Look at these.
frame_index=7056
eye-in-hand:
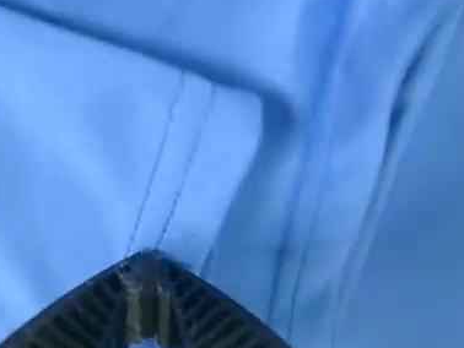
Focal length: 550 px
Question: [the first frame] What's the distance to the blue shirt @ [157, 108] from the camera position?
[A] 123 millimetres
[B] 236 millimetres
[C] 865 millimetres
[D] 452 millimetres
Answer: A

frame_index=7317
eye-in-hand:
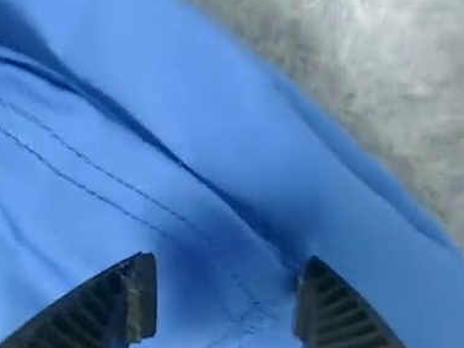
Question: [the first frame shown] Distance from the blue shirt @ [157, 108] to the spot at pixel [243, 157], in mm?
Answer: 22 millimetres.

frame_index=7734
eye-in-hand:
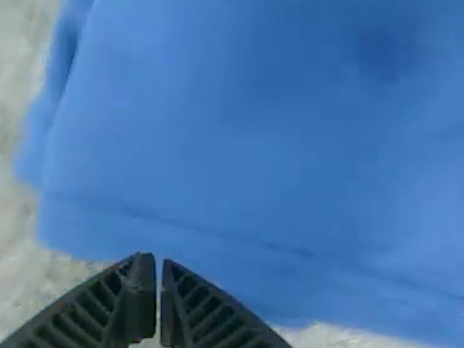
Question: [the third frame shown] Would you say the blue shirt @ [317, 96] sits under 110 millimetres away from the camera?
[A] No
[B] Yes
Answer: A

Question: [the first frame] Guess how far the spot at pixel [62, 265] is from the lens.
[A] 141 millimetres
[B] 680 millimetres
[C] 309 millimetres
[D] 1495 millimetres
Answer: A

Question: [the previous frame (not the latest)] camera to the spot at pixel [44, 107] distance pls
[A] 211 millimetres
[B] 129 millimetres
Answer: B

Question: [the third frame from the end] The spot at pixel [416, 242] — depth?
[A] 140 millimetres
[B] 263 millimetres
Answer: A

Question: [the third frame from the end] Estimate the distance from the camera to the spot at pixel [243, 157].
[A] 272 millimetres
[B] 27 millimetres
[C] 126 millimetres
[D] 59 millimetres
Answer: C

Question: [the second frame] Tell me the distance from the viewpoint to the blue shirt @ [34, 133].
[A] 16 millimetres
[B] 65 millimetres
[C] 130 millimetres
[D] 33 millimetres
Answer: C

